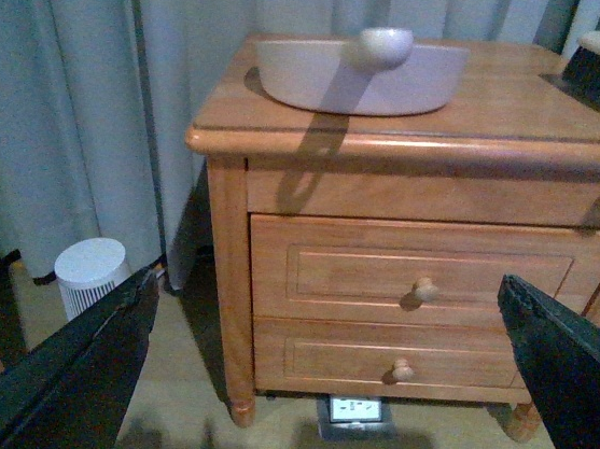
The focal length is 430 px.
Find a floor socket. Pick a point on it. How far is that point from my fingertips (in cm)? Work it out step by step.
Where the fingertips would meet: at (326, 287), depth ≈ 10.2 cm
Floor socket: at (353, 408), depth ≈ 63.7 cm
Forward = object depth - fingertip depth = 63.7 - 10.2 = 53.5 cm
Right of the fingertips ≈ 8.8 cm
Down from the fingertips ≈ 29.4 cm
Straight-line distance = √(forward² + right² + down²) = √(53.5² + 8.8² + 29.4²) = 61.7 cm
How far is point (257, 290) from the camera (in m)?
0.491
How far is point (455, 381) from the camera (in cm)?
56.8
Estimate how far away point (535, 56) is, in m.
0.675
